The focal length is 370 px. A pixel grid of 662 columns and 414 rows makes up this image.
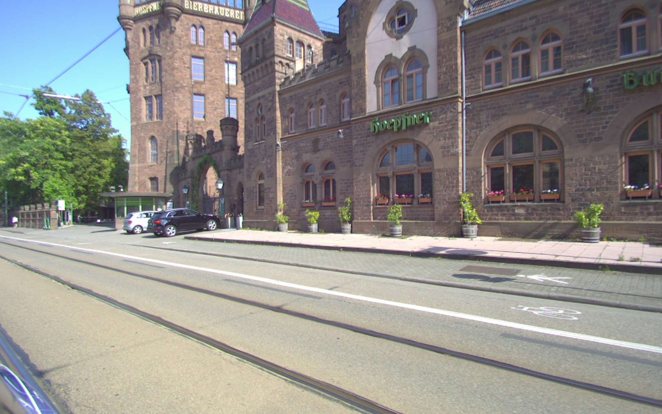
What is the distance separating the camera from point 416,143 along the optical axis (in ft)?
50.3

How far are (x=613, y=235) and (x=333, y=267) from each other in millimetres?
8571

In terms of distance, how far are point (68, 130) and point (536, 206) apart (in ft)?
218

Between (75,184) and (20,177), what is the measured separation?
6.62 m

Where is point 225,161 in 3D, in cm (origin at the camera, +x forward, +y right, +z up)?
(2568, -741, 308)

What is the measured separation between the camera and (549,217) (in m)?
12.5

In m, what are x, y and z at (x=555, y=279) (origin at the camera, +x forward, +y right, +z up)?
(7.82, 4.67, -1.48)

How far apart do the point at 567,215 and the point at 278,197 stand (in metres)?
13.8

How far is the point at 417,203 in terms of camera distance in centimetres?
1534

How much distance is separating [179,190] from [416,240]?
83.5ft

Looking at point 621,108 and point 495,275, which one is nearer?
point 495,275

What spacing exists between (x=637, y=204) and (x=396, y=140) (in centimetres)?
825

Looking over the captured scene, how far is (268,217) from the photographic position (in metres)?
21.5

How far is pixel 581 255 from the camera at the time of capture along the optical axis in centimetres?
965

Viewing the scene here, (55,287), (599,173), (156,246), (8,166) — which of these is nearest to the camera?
(55,287)

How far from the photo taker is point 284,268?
10.6 metres

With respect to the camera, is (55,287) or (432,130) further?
(432,130)

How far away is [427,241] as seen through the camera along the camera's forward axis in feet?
45.6

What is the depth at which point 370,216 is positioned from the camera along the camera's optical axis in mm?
16677

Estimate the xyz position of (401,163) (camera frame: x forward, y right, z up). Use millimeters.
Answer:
(16013, 3030, 1841)

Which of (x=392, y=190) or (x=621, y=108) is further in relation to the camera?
(x=392, y=190)

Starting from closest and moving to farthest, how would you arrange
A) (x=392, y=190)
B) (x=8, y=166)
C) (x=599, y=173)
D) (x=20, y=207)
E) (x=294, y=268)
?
1. (x=294, y=268)
2. (x=599, y=173)
3. (x=392, y=190)
4. (x=8, y=166)
5. (x=20, y=207)

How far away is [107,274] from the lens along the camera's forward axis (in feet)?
30.5
